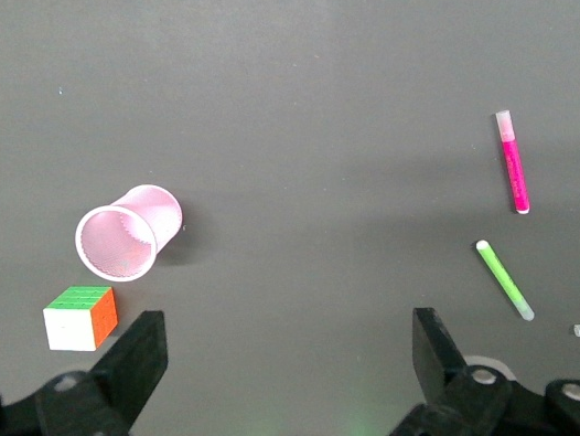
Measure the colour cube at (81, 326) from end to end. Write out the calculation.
Physical span: about 8.4 cm
Edge pixels: (81, 286), (81, 350)
Apparent span = 350 - 286 = 64 px
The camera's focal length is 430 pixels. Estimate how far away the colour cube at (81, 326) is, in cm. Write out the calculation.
Depth = focal length * physical span / apparent span = 430 * 8.4 / 64 = 56.4 cm
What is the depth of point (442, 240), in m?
0.553
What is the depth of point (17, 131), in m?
0.540
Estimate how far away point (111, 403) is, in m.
0.113
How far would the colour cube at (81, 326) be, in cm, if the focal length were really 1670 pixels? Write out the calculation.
Depth = focal length * physical span / apparent span = 1670 * 8.4 / 64 = 219.2 cm
